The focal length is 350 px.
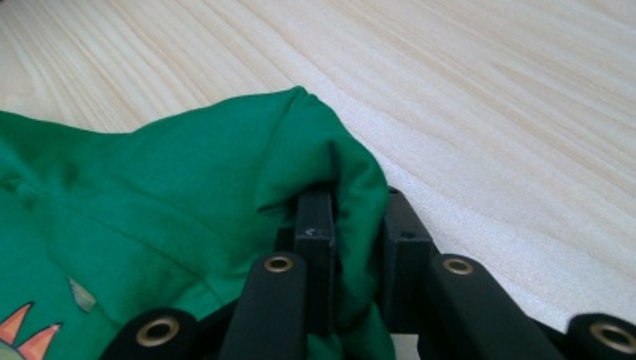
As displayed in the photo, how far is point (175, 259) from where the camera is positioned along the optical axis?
0.103 metres

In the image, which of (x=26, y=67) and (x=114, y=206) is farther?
(x=26, y=67)

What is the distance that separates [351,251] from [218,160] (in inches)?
2.56

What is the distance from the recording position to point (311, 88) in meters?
0.160

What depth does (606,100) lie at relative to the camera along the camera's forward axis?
0.146 meters

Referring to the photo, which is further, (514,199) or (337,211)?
(514,199)

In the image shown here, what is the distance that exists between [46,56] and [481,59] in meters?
0.221

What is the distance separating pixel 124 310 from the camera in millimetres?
93

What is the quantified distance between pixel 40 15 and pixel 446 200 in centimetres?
24.1

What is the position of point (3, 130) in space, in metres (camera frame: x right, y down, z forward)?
(-0.126, -0.020, 0.135)

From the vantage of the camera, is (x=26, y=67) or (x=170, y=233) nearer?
(x=170, y=233)

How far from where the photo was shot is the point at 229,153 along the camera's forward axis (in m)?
0.126

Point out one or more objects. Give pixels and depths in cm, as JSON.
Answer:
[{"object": "green cloth", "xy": [354, 202], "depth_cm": 8.9}]

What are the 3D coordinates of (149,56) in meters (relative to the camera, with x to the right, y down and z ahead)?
(-0.086, -0.064, 0.176)

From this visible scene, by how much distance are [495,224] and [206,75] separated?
0.143m

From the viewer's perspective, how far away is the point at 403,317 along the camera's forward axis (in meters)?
0.076

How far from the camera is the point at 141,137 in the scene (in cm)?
13.7

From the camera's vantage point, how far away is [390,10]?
0.178 meters
